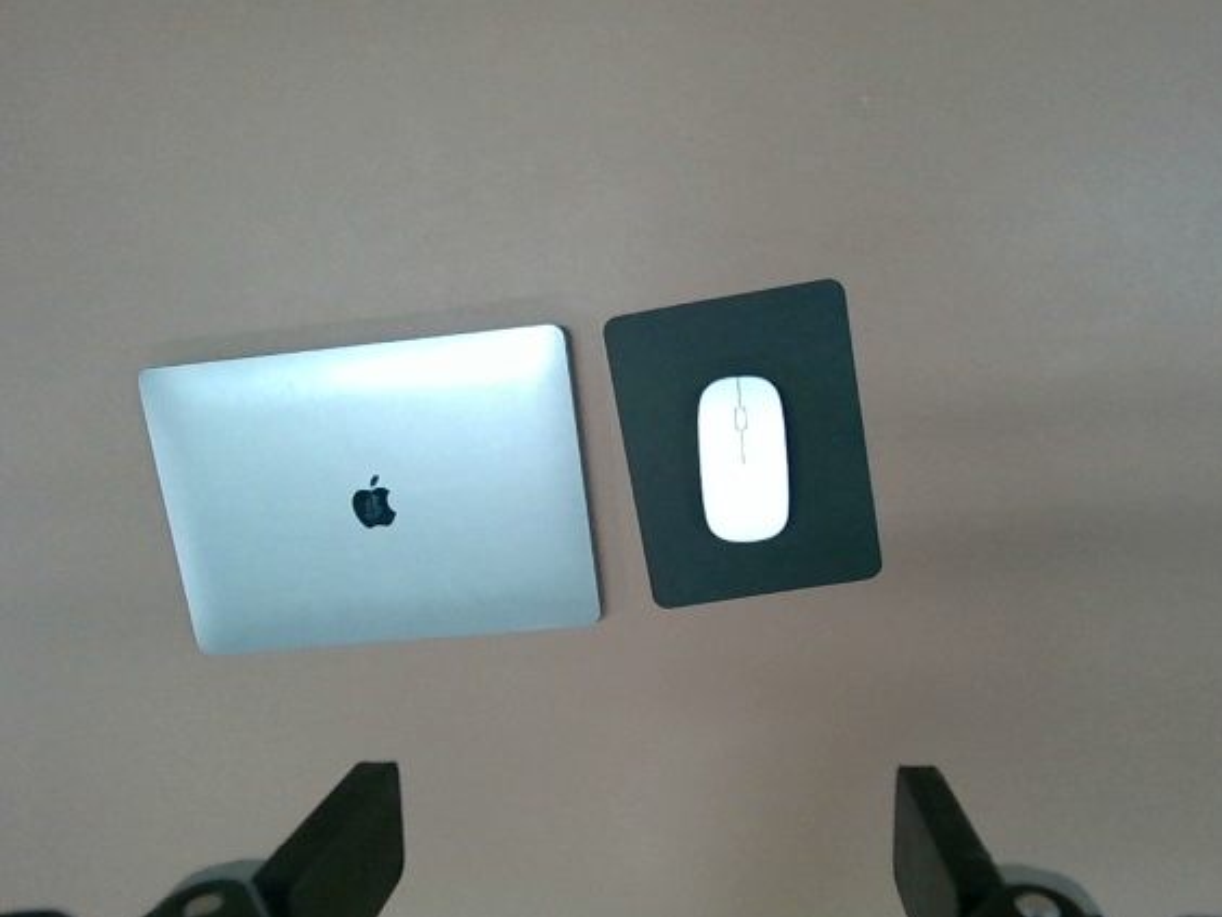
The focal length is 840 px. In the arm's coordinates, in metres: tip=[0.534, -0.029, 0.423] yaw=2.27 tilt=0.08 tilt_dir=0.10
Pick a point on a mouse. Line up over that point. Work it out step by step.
Mouse: pixel (744, 460)
Where the gripper would land: (711, 490)
Error right in the picture: about 0.022 m
Error up in the picture: about 0.020 m
Picture right, in the arm's axes = (cos(yaw), sin(yaw)) = (cos(2.27), sin(2.27)) = (-0.644, 0.765)
Picture up, in the arm's axes = (-sin(yaw), cos(yaw)) = (-0.765, -0.644)
Move = error right * picture right + error up * picture up = 0.022 * (-0.644, 0.765) + 0.020 * (-0.765, -0.644) = (-0.029, 0.004) m
Goal = tip + move = (0.534, -0.029) + (-0.029, 0.004) = (0.505, -0.025) m
Distance to move = sqrt((-0.029)^2 + 0.004^2) = 0.029 m
Already lined up (within 0.02 m)? 0.029 >= 0.02, so no
